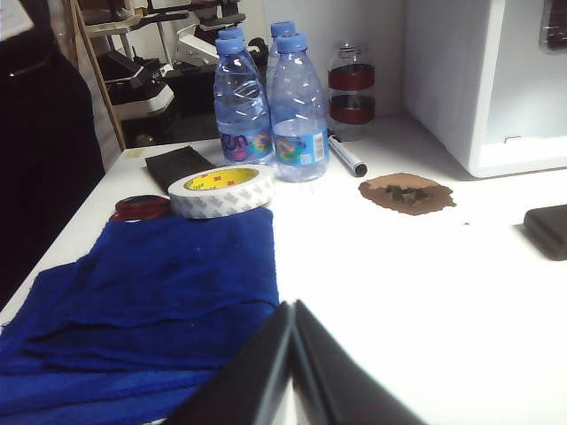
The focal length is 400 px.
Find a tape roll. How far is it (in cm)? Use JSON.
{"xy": [221, 190], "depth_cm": 40.8}
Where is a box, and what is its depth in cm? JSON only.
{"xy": [547, 228], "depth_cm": 33.6}
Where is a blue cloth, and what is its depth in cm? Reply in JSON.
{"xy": [142, 301], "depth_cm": 32.5}
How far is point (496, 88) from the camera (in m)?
0.43
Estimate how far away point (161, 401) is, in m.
0.26
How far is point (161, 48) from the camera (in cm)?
363.9
